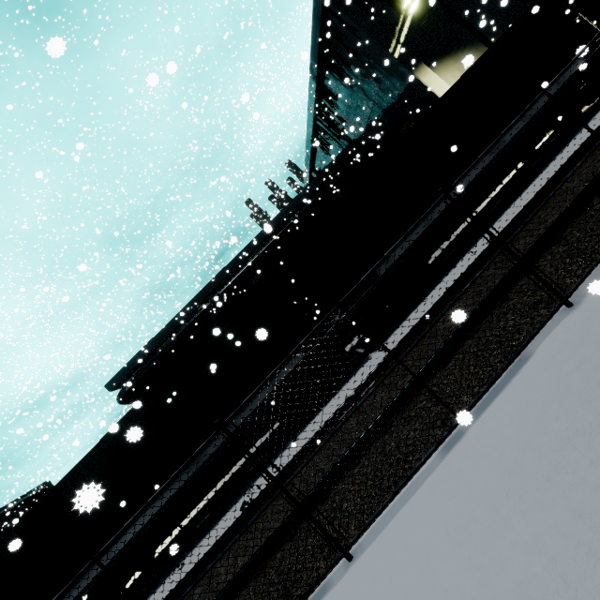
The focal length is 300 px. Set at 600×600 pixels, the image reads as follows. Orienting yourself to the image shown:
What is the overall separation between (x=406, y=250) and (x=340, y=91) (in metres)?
21.9

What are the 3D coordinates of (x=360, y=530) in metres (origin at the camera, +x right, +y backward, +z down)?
(0.71, -3.54, 2.72)

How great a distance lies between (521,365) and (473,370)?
0.65 metres

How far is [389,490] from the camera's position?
382cm

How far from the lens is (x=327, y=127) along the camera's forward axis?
28.6m

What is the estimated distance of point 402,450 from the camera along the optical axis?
4172 mm

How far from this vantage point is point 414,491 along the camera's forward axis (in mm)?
3520

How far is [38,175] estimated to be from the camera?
13.4ft

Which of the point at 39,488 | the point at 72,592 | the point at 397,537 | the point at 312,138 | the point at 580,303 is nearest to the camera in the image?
the point at 397,537

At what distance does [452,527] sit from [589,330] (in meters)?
2.52

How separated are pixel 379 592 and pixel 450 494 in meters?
1.14

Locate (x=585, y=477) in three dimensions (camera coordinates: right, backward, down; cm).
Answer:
(220, -231, 137)

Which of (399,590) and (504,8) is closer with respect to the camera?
(399,590)

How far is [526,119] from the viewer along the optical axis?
9.73m

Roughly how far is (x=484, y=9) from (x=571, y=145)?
17.3 meters

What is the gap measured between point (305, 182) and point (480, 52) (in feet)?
81.1

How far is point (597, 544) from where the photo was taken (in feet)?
6.22

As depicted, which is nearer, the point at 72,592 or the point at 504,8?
the point at 72,592

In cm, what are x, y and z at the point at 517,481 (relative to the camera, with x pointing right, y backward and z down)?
(190, -261, 158)

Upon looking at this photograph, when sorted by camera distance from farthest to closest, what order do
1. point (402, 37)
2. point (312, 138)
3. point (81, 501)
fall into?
point (312, 138), point (402, 37), point (81, 501)

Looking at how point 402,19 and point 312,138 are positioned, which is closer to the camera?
point 402,19

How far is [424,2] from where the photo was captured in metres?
19.4

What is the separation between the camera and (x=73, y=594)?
27.2ft
